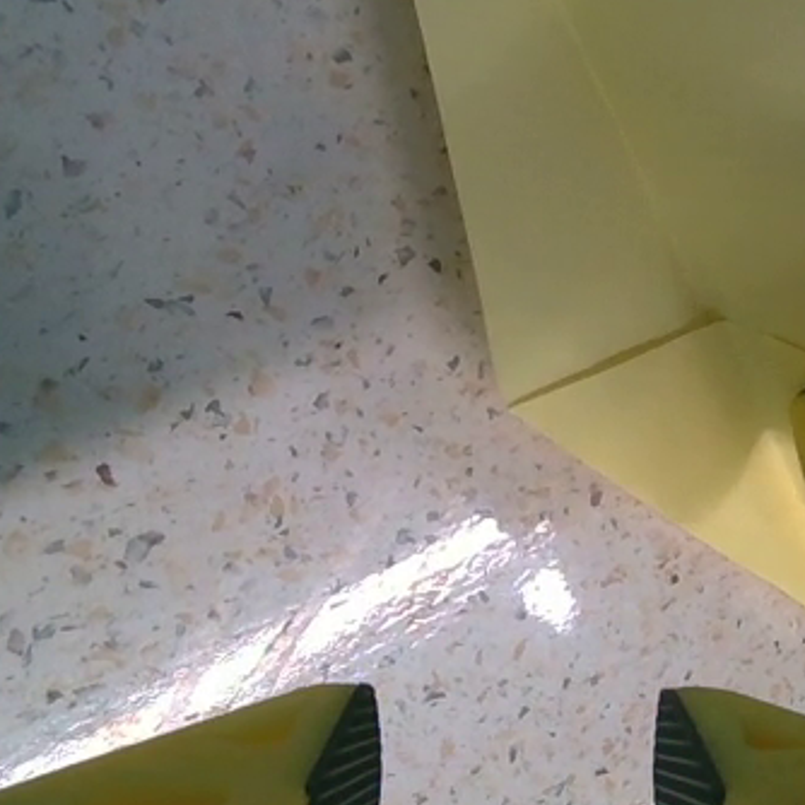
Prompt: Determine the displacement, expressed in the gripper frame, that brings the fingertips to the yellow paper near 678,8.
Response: 23 millimetres to the right, 60 millimetres up, 80 millimetres forward

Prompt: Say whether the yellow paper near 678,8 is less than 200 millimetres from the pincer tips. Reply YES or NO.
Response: YES

